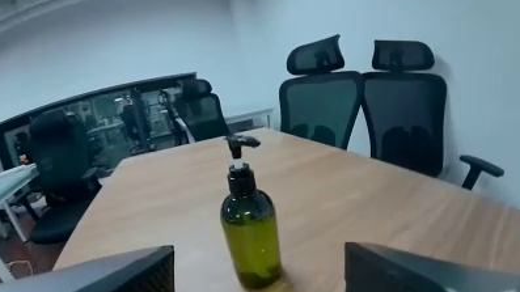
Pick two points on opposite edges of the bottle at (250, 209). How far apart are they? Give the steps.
Actual span ≈ 4.8 cm
Opposite edges: (220, 217), (273, 205)
Span in pixels = √((273 - 220)² + (217 - 205)²) = 54 px
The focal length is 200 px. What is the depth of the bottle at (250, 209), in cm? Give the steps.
Depth = focal length × actual span / span in pixels = 200 × 4.8 / 54 = 17.8 cm
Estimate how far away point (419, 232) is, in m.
0.232
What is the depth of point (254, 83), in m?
2.500
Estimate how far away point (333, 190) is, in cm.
37.8
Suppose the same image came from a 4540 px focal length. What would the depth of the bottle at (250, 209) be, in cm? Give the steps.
Depth = focal length × actual span / span in pixels = 4540 × 4.8 / 54 = 403.6 cm
